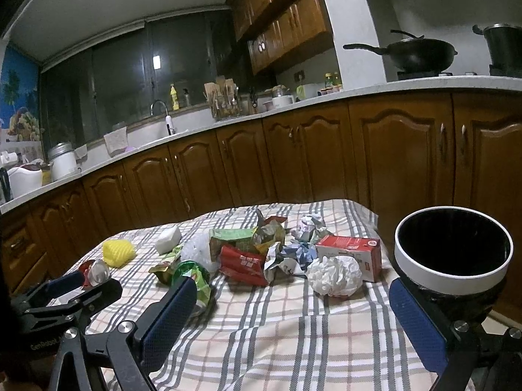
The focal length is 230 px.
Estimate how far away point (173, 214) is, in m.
1.457
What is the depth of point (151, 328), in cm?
6.5
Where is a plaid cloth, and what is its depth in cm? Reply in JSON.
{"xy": [280, 361], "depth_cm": 19.4}
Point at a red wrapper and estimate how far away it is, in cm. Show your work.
Location: (241, 265)
Endpoints: (218, 257), (263, 273)
Apparent size = √((263 − 218)² + (273 − 257)²) = 48 px
Physical size ≈ 6.7 cm
Depth = focal length × physical size ÷ apparent size = 230 × 6.7 ÷ 48 = 32.1 cm
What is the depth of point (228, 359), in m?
0.197
